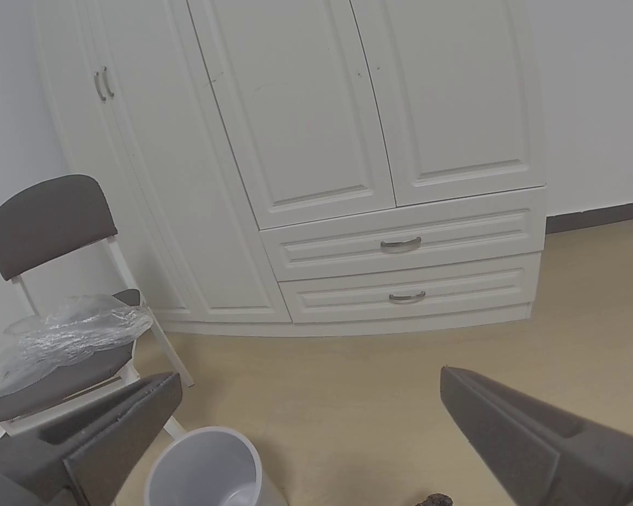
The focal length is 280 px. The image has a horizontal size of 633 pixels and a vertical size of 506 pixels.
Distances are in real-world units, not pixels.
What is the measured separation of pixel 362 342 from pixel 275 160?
64.5 centimetres

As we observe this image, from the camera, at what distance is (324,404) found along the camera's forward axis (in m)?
0.75

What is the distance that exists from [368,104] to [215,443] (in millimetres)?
804

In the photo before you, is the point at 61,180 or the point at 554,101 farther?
the point at 554,101

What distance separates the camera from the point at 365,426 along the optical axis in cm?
65.7

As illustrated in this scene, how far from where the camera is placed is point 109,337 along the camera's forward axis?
437 millimetres

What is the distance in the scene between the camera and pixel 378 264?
792 mm

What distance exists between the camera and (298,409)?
2.464ft

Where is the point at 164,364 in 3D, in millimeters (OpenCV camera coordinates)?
(-627, 471, 1043)

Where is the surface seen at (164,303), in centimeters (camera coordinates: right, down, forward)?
(-65.5, 22.6, 112.4)

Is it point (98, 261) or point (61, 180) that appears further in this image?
point (98, 261)

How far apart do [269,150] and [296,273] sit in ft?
1.23

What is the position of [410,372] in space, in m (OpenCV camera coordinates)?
(0.272, 0.346, 0.771)

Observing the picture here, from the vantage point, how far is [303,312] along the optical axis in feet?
3.12

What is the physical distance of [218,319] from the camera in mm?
1081

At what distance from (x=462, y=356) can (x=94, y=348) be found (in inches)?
35.74

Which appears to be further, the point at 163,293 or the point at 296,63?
the point at 163,293

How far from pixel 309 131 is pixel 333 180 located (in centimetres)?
14.0

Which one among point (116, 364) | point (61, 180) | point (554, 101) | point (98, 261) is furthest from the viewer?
point (98, 261)

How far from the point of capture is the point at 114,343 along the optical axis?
44.5 cm

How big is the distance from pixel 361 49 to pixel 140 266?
1.11 metres

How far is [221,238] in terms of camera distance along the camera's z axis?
876 millimetres

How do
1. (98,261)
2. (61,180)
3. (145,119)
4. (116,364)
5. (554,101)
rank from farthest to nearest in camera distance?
(98,261) → (554,101) → (145,119) → (61,180) → (116,364)
